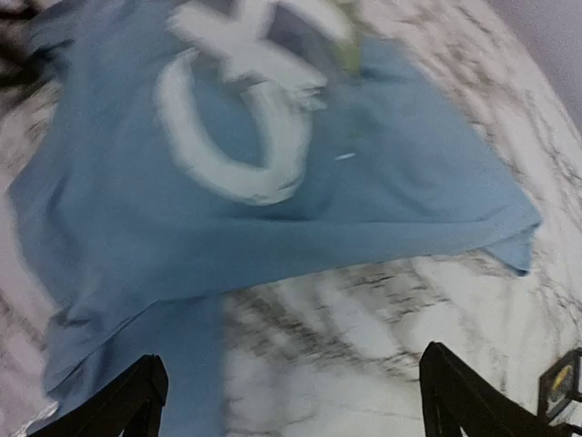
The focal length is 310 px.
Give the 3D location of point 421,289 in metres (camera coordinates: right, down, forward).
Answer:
(0.099, 0.053, 0.208)

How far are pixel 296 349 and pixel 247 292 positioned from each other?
0.05 meters

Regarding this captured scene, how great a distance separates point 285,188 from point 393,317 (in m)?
0.11

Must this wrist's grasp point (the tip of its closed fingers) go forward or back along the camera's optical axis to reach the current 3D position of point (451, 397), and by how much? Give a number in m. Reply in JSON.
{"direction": "back", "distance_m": 0.022}

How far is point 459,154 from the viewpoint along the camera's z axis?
0.23 meters

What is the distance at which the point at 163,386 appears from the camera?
9.0 cm

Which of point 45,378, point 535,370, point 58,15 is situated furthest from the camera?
point 535,370

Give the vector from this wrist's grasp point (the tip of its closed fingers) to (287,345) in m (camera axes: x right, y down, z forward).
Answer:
(0.001, 0.029, 0.092)

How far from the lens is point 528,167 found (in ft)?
0.83

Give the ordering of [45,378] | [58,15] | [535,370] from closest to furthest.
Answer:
[45,378], [58,15], [535,370]

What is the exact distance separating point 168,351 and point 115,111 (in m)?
0.16

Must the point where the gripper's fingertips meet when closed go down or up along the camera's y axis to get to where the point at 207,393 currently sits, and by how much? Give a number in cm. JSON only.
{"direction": "down", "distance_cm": 5.9}

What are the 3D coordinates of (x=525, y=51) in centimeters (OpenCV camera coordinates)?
(32.5, -22.2, 29.4)

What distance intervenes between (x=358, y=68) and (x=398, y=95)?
39 millimetres

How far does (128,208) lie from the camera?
0.588ft

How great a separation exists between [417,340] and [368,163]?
0.13 meters

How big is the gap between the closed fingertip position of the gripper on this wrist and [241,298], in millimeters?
95

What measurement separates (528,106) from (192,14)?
0.36 m

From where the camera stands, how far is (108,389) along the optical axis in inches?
2.61

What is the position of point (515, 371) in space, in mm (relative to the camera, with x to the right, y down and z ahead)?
(221, 148, 217)

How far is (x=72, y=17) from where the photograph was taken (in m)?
0.19

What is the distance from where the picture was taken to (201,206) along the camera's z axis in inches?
7.42

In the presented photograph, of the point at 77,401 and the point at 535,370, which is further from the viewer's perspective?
the point at 535,370

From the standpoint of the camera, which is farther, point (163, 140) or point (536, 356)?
point (536, 356)

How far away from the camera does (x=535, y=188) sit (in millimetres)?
251

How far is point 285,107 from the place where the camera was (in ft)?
0.69

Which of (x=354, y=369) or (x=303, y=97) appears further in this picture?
(x=303, y=97)
